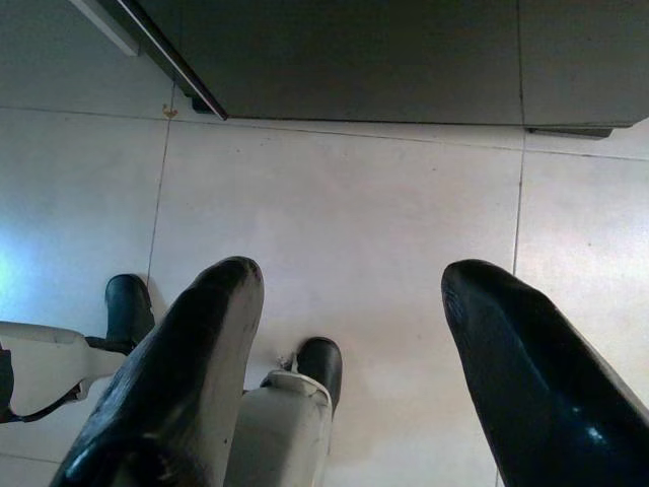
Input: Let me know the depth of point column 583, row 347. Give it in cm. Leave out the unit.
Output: 6.3
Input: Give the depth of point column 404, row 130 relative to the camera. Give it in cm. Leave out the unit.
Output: 63.4
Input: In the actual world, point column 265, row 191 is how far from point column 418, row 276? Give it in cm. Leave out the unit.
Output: 27.1
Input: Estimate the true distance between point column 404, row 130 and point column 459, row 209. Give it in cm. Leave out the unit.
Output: 14.9
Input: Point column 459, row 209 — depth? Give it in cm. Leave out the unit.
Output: 62.0
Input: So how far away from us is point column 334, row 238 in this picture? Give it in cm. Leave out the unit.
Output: 63.2
